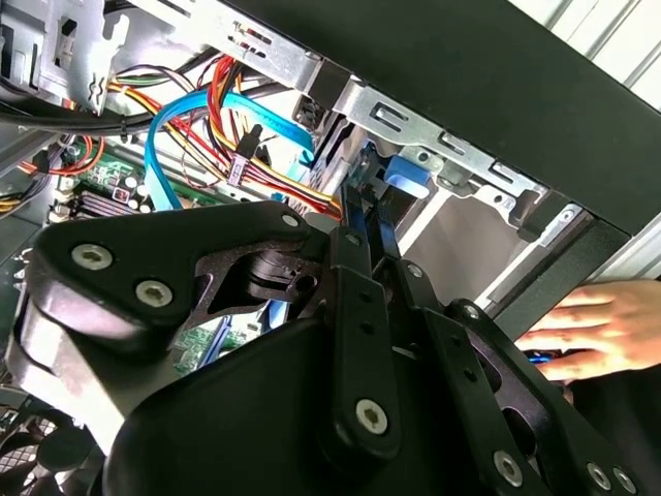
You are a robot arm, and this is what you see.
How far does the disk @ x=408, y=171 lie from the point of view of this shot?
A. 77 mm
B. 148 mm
B
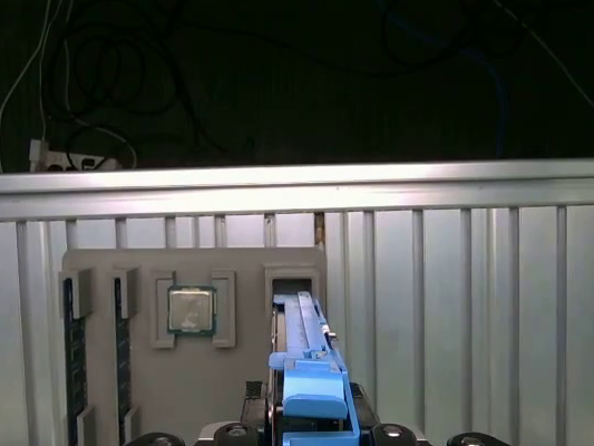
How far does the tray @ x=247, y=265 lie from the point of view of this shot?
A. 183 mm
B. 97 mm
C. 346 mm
C
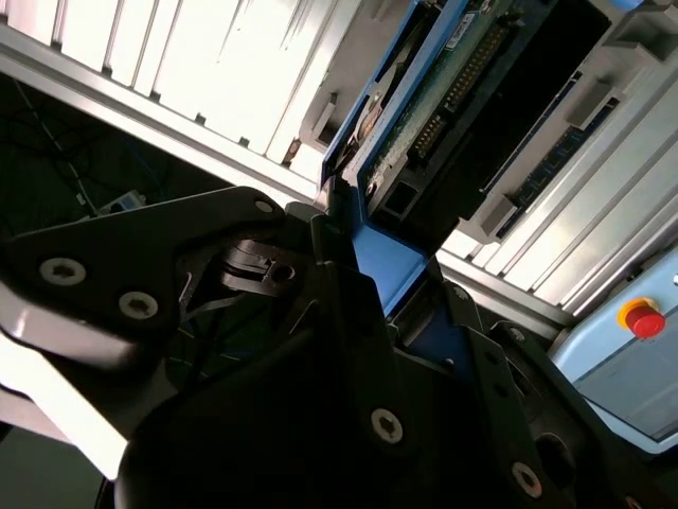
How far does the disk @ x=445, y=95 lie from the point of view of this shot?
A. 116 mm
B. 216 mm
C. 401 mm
A
